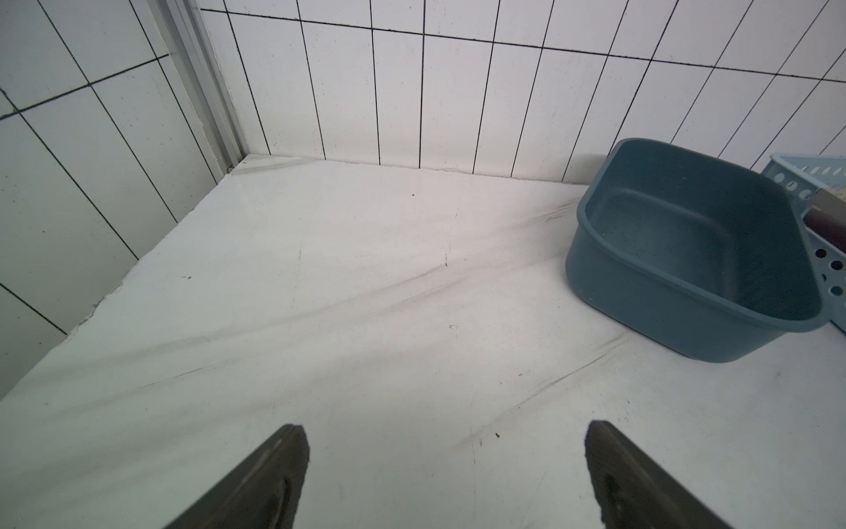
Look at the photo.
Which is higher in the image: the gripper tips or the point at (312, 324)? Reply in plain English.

The point at (312, 324) is higher in the image.

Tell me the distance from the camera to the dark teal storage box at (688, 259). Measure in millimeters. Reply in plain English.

About 308 millimeters from the camera.

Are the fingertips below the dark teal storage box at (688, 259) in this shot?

Yes.

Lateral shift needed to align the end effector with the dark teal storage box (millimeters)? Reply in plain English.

It comes to 266 millimeters right.

